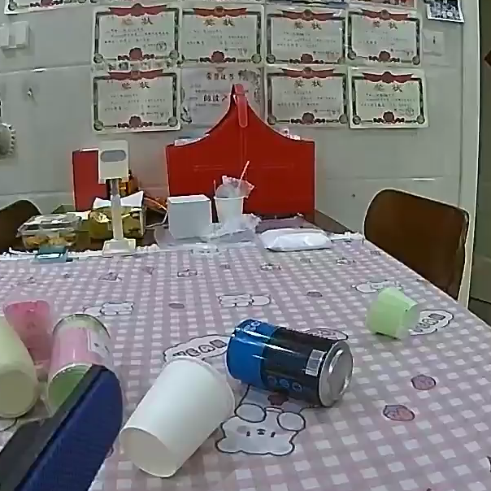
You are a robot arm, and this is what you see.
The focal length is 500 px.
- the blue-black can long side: 12.2 centimeters
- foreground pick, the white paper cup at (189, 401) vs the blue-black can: the white paper cup
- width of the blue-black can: 6.0 centimeters
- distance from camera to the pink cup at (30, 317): 49.8 centimeters
